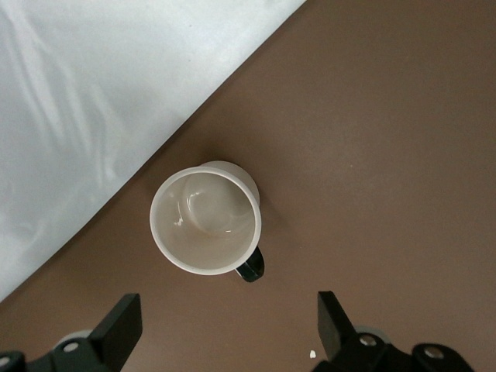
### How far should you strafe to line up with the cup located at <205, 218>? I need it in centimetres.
left by 3.7 centimetres

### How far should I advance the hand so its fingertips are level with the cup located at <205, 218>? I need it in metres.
0.178 metres

